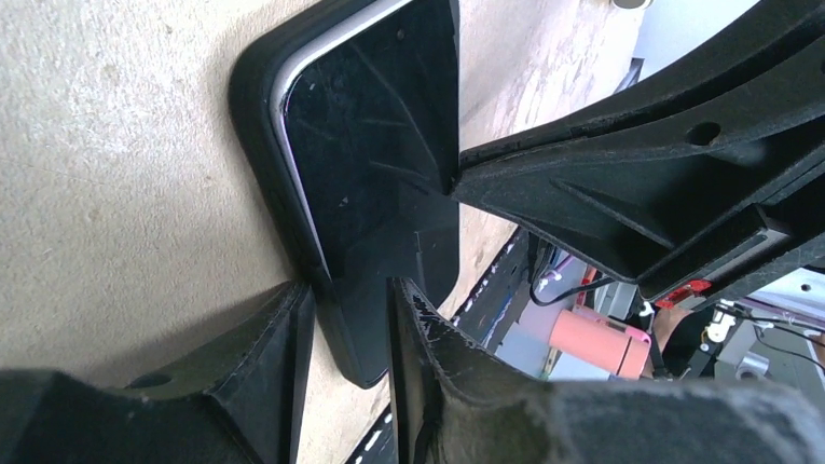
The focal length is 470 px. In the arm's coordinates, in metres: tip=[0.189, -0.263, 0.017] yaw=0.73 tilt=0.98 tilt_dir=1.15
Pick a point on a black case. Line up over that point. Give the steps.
Black case: at (359, 356)
Where the gripper would land: (349, 287)
Offset right in the image ≈ 0.007 m
Offset up in the image ≈ -0.037 m
Image right, in the arm's axes = (cos(yaw), sin(yaw)) = (cos(0.73), sin(0.73)) = (0.745, 0.667)
Image up, in the arm's axes = (-sin(yaw), cos(yaw)) = (-0.667, 0.745)
Move = offset right × image right + offset up × image up = 0.007 × (0.745, 0.667) + (-0.037) × (-0.667, 0.745) = (0.030, -0.023) m
Target = tip + move = (0.189, -0.263) + (0.030, -0.023) = (0.219, -0.286) m
Distance to move = √(0.030² + (-0.023)²) = 0.038 m
Lined up already (within 0.02 m)? 0.038 ≥ 0.02, so no
